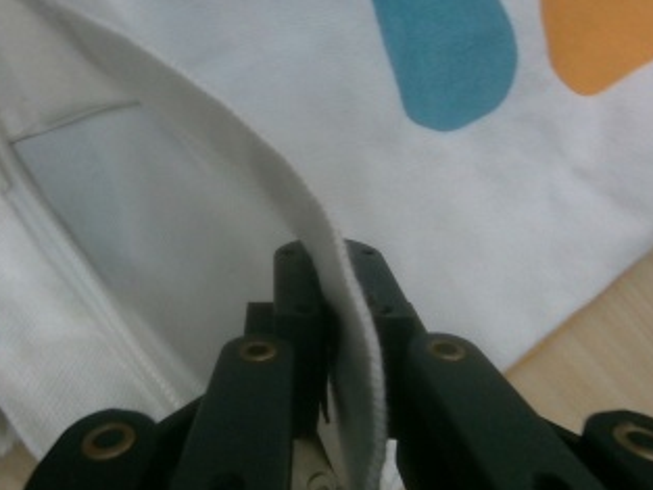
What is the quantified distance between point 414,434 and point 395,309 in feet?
0.067

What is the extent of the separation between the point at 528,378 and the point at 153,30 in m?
0.203

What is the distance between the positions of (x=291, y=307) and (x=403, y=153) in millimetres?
132

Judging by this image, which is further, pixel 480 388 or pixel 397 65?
pixel 397 65

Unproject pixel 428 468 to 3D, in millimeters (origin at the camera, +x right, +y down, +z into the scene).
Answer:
(14, 30, 62)

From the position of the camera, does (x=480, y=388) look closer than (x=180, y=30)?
Yes

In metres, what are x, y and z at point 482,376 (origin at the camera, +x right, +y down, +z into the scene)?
(0.022, 0.018, 0.066)

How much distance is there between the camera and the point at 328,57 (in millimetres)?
193

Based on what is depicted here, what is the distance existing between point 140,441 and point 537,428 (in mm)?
48

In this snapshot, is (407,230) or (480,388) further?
(407,230)

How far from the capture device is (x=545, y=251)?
0.202m

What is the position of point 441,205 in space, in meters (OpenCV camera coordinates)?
(0.047, -0.017, 0.195)

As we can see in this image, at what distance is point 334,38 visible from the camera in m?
0.194

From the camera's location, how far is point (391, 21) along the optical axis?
0.655 feet

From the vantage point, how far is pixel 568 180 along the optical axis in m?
0.213

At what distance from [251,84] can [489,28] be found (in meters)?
0.114

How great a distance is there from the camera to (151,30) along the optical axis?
17.1 centimetres

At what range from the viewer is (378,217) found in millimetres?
188

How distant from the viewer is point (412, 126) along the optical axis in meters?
0.198

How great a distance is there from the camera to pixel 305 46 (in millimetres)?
191

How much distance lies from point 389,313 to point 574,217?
0.165 m
